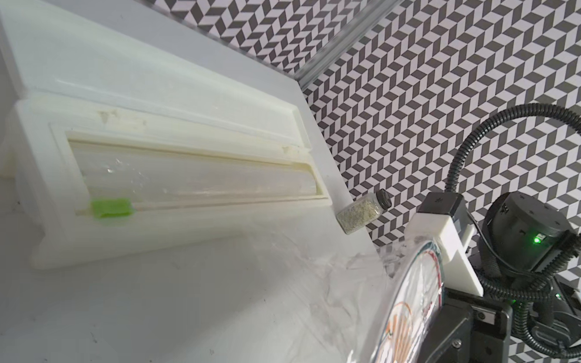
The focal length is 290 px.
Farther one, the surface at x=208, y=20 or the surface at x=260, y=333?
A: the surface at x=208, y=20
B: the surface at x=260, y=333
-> A
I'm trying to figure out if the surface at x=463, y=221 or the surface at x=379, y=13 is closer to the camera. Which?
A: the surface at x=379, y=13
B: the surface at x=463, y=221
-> B
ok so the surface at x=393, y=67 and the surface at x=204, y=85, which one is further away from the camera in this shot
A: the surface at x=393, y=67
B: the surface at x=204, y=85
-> A
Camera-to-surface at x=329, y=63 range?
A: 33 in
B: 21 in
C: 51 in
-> A
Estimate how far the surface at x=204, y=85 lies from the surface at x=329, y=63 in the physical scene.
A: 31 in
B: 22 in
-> B
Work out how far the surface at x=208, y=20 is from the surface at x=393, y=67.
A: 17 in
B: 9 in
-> A
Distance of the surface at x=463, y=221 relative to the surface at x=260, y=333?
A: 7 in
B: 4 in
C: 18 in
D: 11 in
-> D
